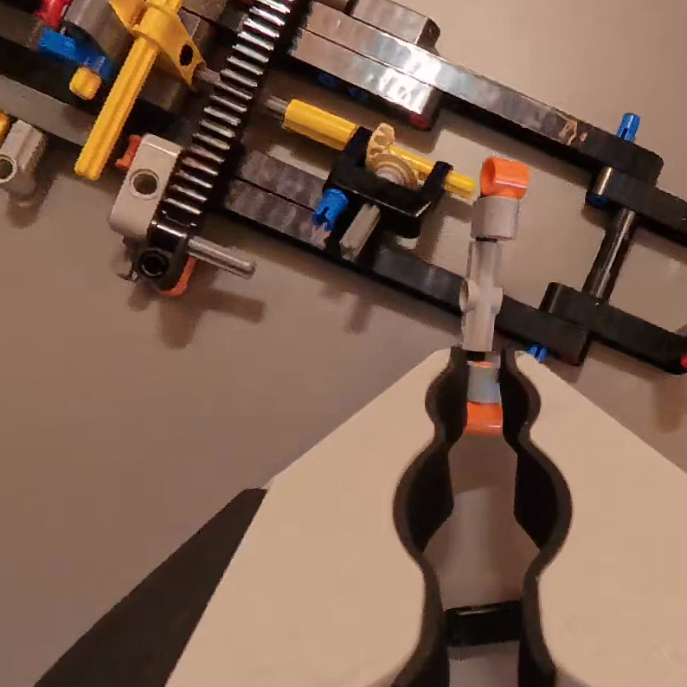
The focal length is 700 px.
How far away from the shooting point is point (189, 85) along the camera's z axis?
184 mm

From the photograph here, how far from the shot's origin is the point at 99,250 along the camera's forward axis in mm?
188

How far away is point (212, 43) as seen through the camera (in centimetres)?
18.8

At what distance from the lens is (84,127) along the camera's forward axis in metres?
0.183

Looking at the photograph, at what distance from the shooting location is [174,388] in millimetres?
179

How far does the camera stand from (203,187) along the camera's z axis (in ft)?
0.560

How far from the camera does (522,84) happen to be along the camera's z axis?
7.19 inches

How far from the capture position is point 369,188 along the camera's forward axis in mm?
164
